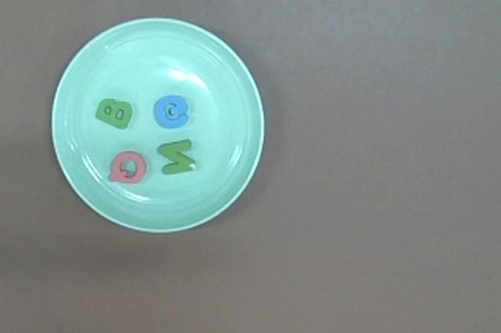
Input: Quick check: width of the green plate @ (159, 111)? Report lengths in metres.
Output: 0.196 m
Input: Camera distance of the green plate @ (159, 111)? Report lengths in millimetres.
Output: 572 mm
